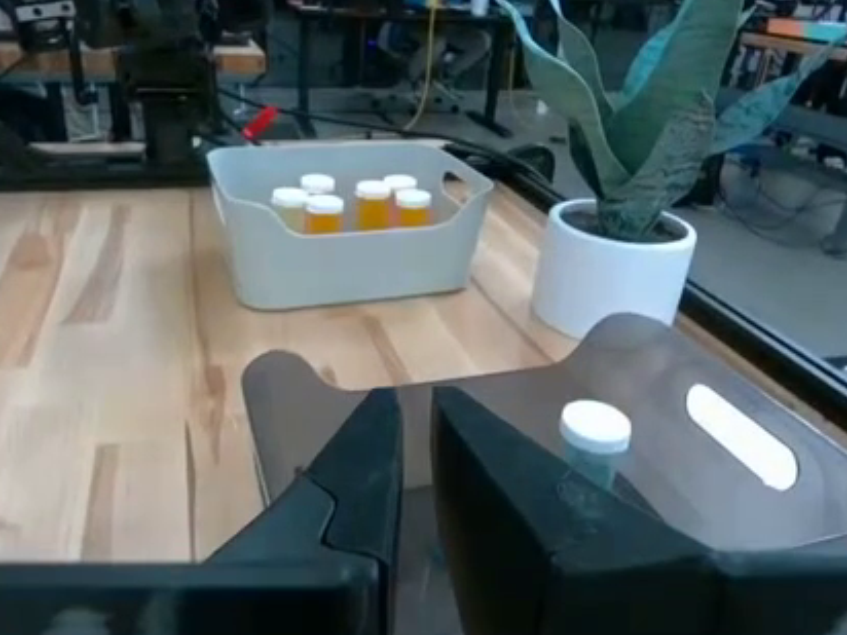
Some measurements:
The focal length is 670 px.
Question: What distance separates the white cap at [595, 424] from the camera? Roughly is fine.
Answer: I'd say 10 in.

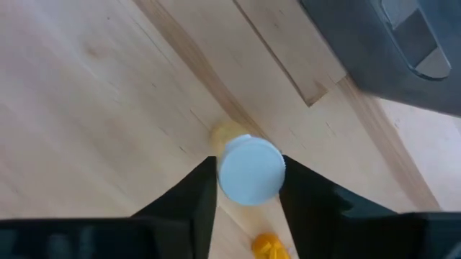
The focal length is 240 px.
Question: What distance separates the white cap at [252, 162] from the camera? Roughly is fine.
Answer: I'd say 3 in.

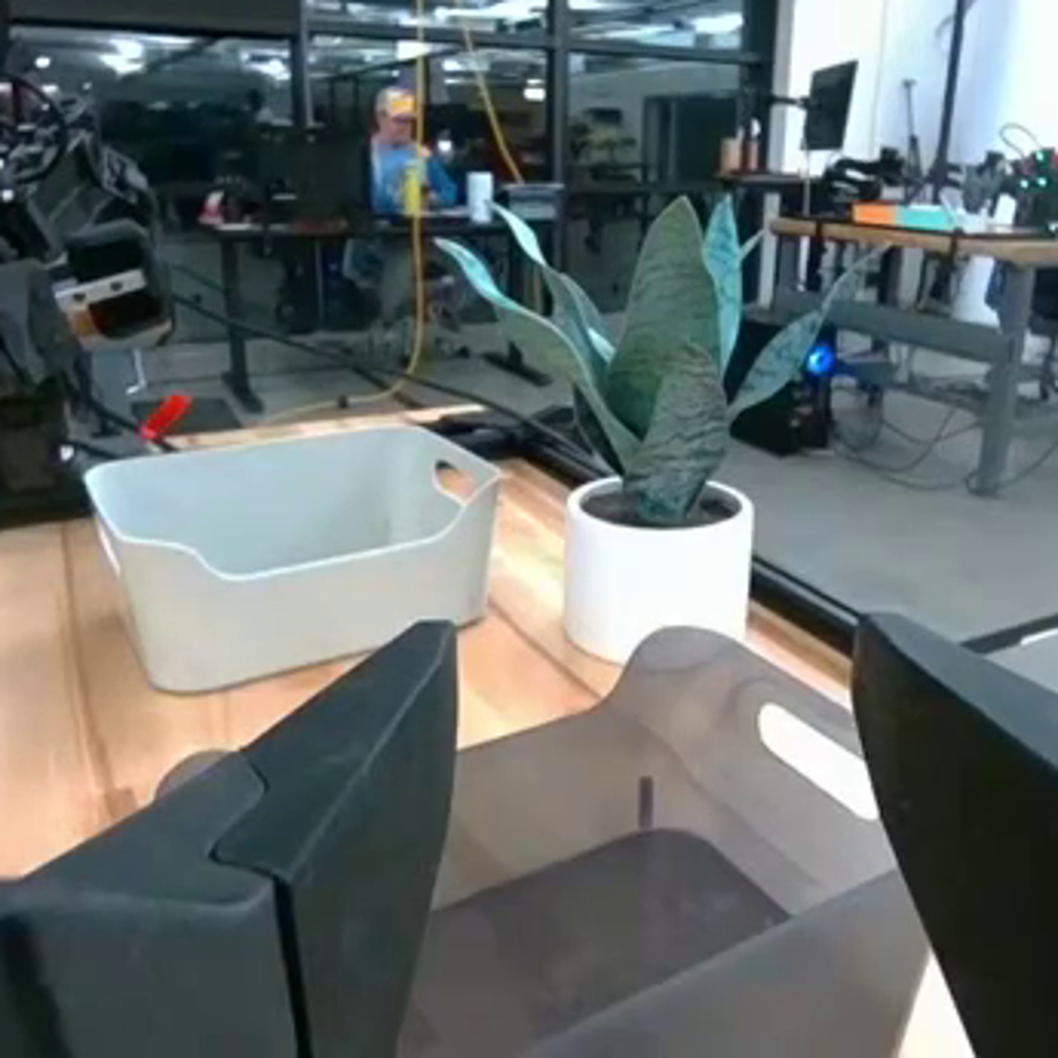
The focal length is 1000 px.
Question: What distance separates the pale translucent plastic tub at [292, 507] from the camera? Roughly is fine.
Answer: I'd say 24 in.

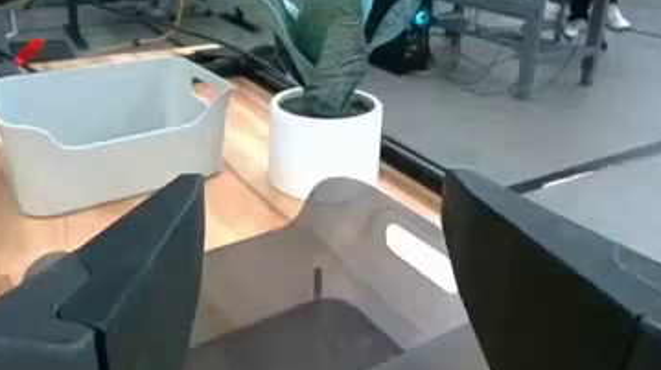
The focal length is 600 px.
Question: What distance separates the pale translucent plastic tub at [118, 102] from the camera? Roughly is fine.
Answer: I'd say 24 in.

